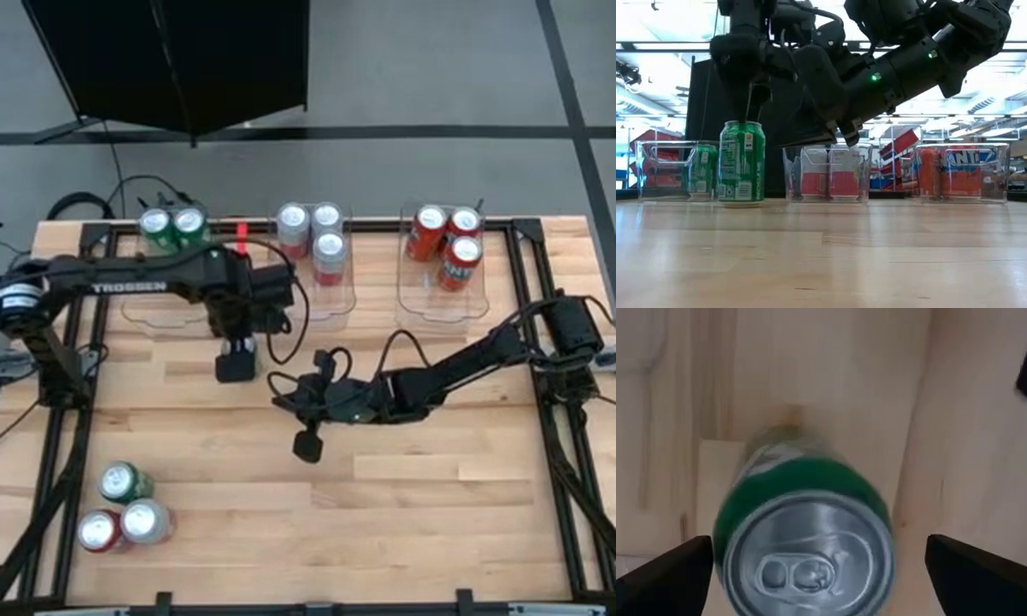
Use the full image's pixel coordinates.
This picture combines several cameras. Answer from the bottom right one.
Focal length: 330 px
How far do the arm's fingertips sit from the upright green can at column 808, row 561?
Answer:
9 mm.
